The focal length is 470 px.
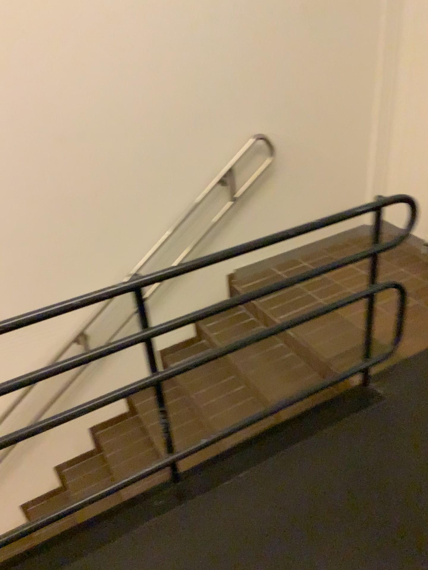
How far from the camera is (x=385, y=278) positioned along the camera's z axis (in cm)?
291

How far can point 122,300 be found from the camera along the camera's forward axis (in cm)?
275

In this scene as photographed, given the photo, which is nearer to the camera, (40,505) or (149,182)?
(149,182)

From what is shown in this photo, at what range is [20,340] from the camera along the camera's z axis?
8.40ft

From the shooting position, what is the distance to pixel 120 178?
8.08 feet

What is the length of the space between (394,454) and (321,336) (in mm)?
812

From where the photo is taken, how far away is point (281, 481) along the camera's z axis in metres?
1.74

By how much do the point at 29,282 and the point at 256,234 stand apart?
4.57 feet

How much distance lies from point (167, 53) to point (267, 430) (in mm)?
1822

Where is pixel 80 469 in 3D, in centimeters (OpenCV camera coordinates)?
(-85, 123, 302)

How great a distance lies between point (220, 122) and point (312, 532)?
2.02m

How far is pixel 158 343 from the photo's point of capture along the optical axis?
3.00 meters

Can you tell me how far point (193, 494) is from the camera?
1.73 m

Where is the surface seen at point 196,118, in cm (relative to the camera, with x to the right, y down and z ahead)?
(-9, -86, 253)

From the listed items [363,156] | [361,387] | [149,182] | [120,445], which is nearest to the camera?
[361,387]

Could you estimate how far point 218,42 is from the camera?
240 cm

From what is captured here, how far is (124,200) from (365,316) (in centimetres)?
137

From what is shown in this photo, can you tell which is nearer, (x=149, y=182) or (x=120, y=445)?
(x=149, y=182)

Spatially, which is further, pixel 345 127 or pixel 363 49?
pixel 345 127

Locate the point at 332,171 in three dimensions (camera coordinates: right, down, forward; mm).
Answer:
(785, -708, 3107)

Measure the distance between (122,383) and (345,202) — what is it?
1899 millimetres

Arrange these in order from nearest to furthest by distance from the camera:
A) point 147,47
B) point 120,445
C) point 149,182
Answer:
1. point 147,47
2. point 149,182
3. point 120,445

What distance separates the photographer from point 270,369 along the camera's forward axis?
258 centimetres
